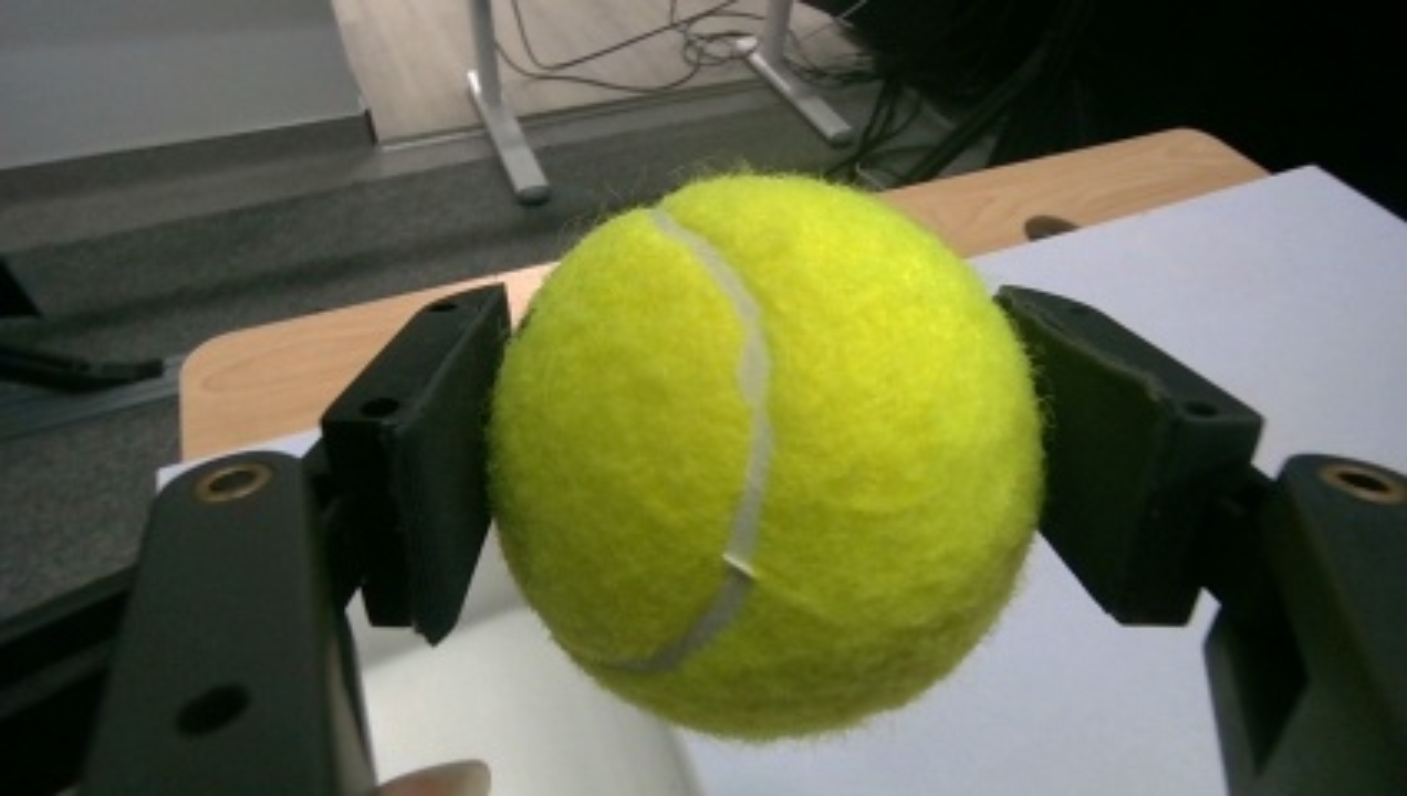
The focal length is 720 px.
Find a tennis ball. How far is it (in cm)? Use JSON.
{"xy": [764, 422], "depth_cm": 7.2}
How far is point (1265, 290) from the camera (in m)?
0.465
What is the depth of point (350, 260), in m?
1.398
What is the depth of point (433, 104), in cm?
178.9
